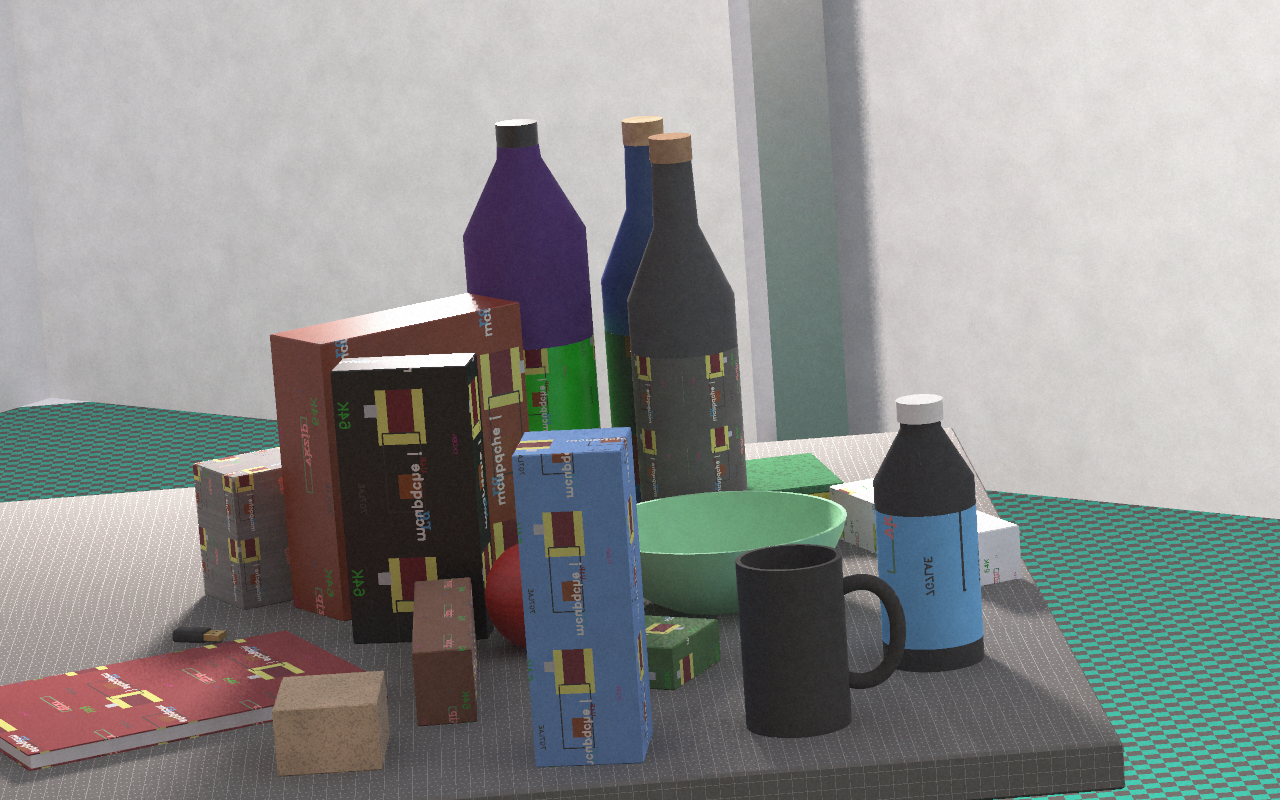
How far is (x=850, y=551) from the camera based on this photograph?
3198 millimetres

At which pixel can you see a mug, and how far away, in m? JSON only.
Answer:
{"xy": [804, 639], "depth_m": 2.743}

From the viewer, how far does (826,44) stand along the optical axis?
6459 mm

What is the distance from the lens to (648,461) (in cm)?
318.8

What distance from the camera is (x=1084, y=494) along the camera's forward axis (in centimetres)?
635.5

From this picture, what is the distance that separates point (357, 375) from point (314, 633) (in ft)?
0.639

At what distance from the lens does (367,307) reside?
7094 millimetres

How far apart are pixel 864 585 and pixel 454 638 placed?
0.897ft

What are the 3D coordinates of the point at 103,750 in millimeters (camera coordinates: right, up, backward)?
(-335, -219, -2824)

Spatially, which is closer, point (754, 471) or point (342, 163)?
point (754, 471)

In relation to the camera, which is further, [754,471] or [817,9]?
[817,9]

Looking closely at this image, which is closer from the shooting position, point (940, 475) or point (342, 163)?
point (940, 475)

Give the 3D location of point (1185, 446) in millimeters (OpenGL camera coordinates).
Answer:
(753, -64, -6237)

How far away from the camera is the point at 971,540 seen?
9.431 feet

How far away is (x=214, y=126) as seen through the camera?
7.210m

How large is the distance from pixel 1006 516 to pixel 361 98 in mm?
1341

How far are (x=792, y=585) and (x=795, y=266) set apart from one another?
3429mm

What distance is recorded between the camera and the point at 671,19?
6.616 metres
